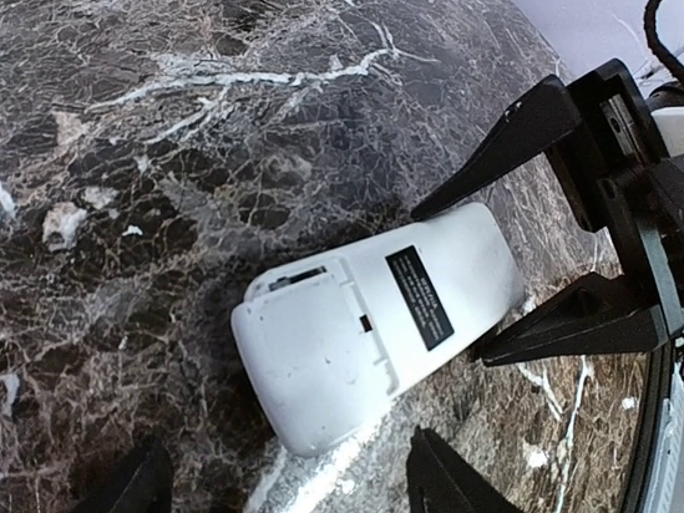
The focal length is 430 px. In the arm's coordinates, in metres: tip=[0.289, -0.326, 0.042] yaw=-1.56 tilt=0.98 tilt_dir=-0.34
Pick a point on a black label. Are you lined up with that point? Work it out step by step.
Black label: at (414, 283)
Going straight down, the gripper lands at: (245, 450)
Gap right in the image ~ 0.056 m
Gap up in the image ~ 0.055 m
Image right, in the arm's axes = (cos(yaw), sin(yaw)) = (cos(-1.56), sin(-1.56)) = (0.011, -1.000)
Image up, in the arm's axes = (-sin(yaw), cos(yaw)) = (1.000, 0.011)
Move = gap right * image right + gap up * image up = 0.056 * (0.011, -1.000) + 0.055 * (1.000, 0.011) = (0.056, -0.055) m
Goal = tip + move = (0.289, -0.326) + (0.056, -0.055) = (0.345, -0.381) m
Distance to move = sqrt(0.056**2 + (-0.055)**2) = 0.078 m
Lined up (within 0.02 m)? 0.078 >= 0.02, so no
